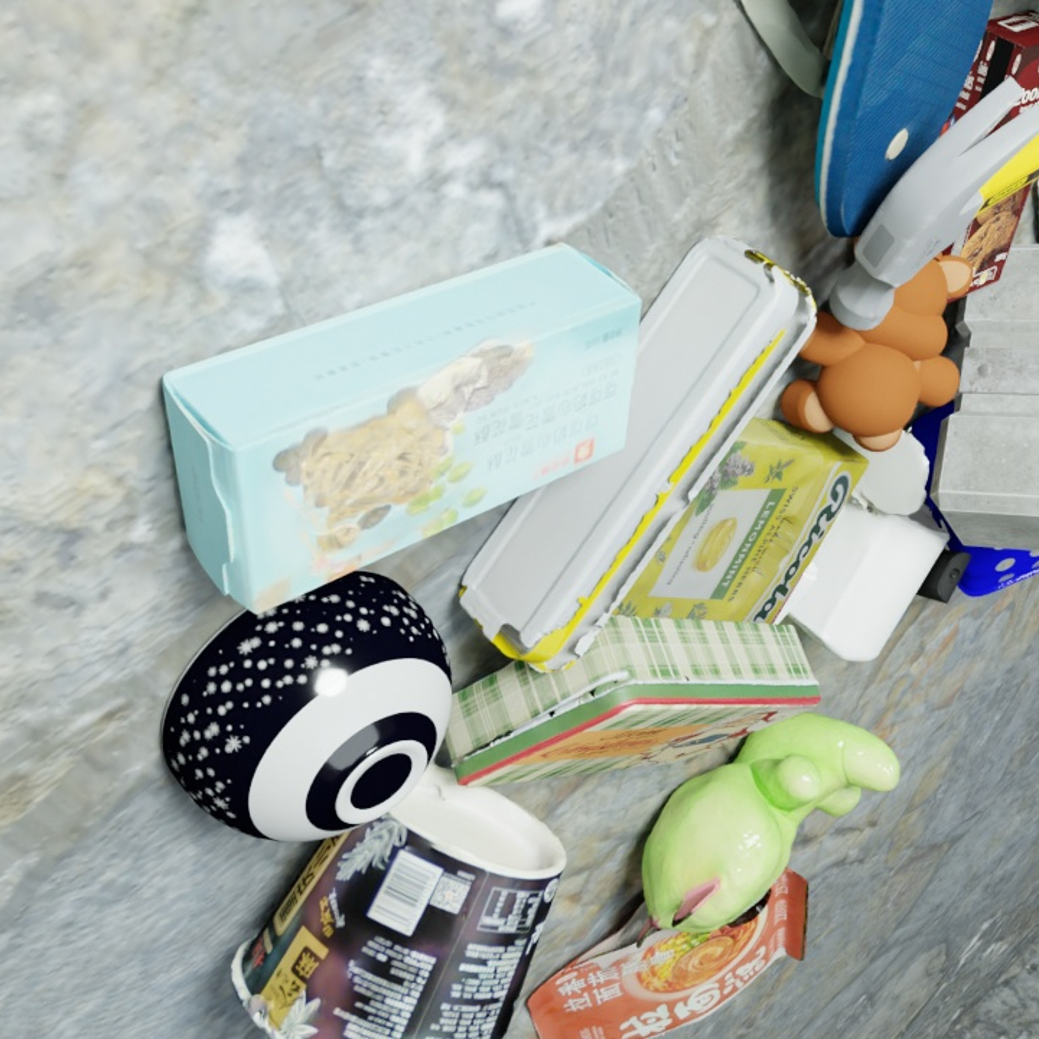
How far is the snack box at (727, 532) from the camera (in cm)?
69.6
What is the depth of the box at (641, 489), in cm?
58.8
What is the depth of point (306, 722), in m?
0.52
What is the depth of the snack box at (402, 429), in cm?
48.7
